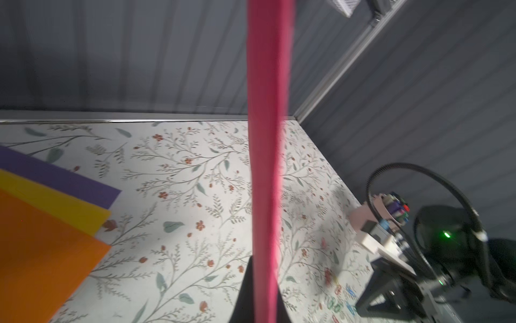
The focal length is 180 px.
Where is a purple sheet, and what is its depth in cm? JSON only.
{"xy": [67, 182], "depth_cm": 25.4}
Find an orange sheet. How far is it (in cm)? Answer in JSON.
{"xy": [51, 255], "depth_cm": 20.8}
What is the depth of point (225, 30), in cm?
37.8
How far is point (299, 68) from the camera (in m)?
0.620
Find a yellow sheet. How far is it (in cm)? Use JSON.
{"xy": [85, 216], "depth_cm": 24.4}
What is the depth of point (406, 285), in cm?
30.6
